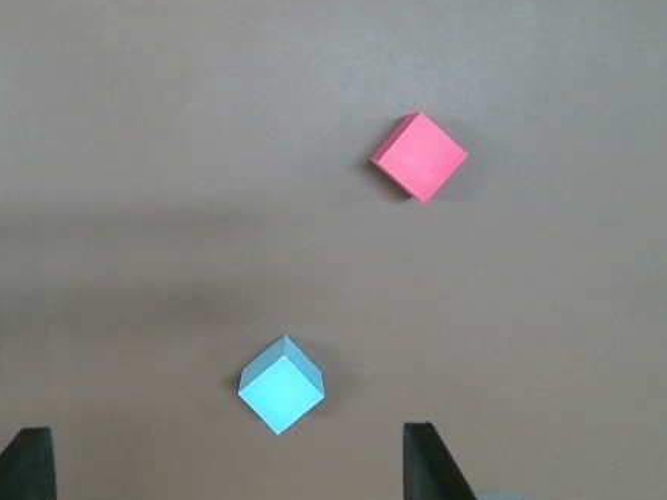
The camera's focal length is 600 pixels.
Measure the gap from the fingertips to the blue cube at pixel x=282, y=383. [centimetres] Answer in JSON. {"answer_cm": 42.3}
